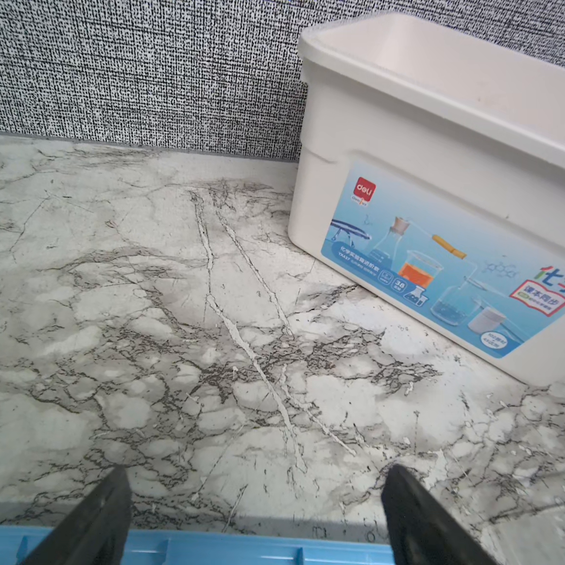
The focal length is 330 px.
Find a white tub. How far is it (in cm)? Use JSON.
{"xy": [525, 161], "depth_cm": 19.2}
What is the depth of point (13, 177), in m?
0.353
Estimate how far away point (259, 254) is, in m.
0.341
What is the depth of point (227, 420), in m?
0.232
